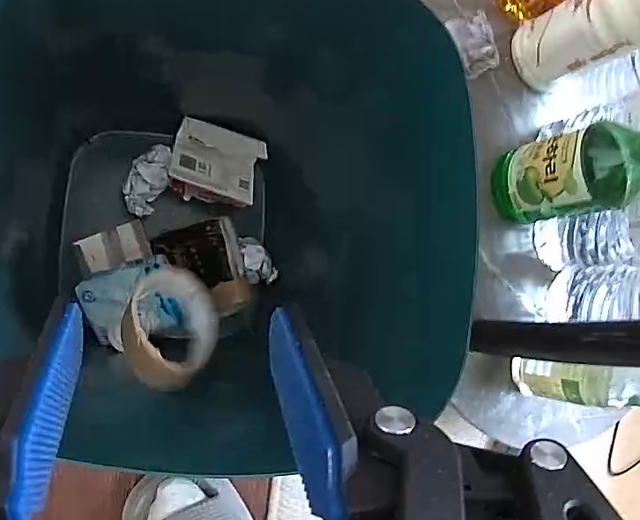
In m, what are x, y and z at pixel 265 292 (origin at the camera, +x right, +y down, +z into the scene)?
(-0.047, 0.028, 0.473)

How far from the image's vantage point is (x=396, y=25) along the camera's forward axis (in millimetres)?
256

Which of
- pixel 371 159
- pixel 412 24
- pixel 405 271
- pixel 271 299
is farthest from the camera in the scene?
pixel 271 299

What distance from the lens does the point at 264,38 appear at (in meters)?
0.300

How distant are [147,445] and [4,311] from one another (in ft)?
0.316

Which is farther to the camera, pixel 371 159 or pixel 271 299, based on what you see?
pixel 271 299

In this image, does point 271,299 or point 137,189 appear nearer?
point 137,189

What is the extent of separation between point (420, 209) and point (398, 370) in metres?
0.085

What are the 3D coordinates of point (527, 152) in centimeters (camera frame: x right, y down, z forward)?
(16.6, -7.6, 39.7)

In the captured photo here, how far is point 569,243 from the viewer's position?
45.5cm

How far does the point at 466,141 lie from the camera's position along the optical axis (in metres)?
0.247

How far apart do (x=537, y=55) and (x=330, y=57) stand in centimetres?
22.6

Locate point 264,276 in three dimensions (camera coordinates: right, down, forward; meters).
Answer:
(-0.046, 0.014, 0.456)

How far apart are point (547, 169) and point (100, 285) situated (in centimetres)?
34.1

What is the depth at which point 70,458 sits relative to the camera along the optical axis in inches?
7.00

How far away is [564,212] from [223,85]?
0.901 ft

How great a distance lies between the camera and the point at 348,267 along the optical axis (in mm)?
367

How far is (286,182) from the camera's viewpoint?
0.466m

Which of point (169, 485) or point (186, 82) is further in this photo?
point (169, 485)

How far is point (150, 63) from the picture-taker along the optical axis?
0.331 meters

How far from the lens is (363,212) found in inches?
13.73

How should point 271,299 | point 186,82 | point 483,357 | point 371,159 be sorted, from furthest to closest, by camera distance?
1. point 271,299
2. point 483,357
3. point 186,82
4. point 371,159

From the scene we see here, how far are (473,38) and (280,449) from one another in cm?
37.2
